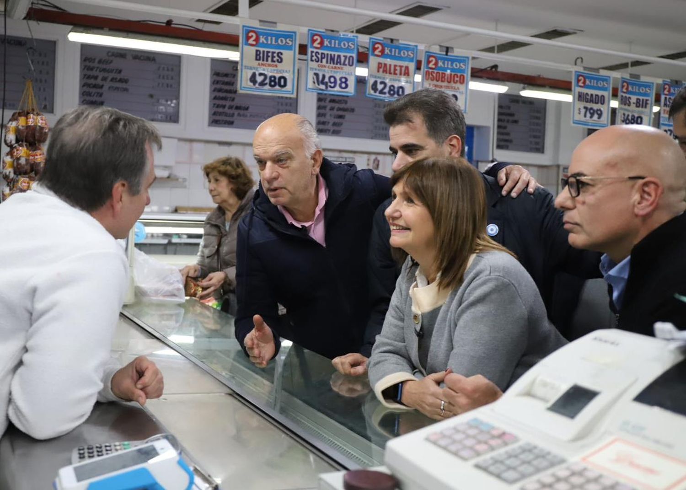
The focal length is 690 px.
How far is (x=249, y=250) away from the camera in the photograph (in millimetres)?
3064

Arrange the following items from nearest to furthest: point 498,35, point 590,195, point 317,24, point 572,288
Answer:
point 590,195 → point 572,288 → point 498,35 → point 317,24

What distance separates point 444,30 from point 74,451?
844 cm

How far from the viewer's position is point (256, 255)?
3055mm

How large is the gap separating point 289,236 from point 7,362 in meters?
1.64

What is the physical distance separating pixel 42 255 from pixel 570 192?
1.26 meters

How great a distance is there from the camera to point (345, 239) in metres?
3.06

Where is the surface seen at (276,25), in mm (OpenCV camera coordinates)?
(-679, -2225, 7012)

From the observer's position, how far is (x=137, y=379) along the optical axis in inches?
70.5

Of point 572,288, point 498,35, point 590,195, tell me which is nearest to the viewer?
point 590,195

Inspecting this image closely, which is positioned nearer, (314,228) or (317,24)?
(314,228)

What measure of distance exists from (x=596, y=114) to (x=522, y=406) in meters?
9.02

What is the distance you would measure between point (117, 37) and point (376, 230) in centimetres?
538

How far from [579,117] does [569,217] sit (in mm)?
7923

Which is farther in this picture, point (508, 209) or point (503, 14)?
point (503, 14)

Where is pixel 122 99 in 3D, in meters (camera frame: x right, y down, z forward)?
(-2.85, -1.88, 8.96)

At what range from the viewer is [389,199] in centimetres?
298

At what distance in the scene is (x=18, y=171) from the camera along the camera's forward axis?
529 cm

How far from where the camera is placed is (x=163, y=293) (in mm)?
3924

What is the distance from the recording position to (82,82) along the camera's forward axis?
8695mm

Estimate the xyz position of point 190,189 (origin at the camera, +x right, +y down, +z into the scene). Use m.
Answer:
(-2.11, -0.77, 9.57)

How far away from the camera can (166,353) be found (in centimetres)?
254

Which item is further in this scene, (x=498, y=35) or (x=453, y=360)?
(x=498, y=35)
